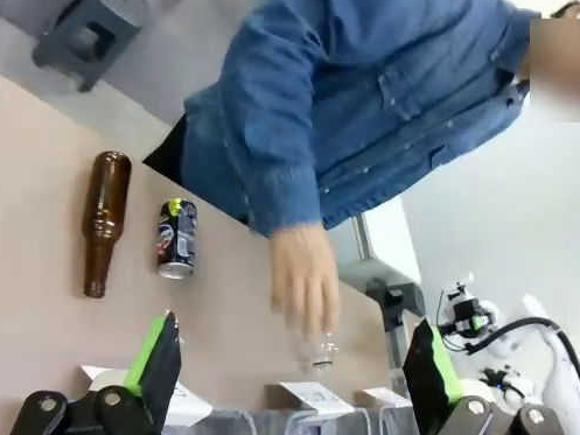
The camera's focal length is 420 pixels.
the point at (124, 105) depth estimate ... 187 centimetres
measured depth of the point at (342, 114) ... 69 centimetres
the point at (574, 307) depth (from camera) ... 288 centimetres
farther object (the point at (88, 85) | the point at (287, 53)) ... The point at (88, 85)
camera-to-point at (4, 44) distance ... 134 centimetres
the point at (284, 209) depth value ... 53 centimetres
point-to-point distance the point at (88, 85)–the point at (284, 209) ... 156 centimetres
